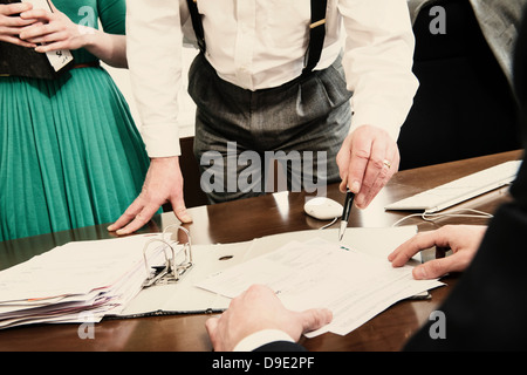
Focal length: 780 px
**Question:** From the camera's point of view, which is nearer: the gray trousers or the pen at (x=346, y=212)?
**Answer:** the pen

**Question:** How far is the gray trousers at (x=268, y=133) located from the pen at (x=346, y=212) (m)?
**Answer:** 0.45 m

**Question:** The pen at (x=346, y=212) less wide than 0.03 m? (yes/no)
**Answer:** yes

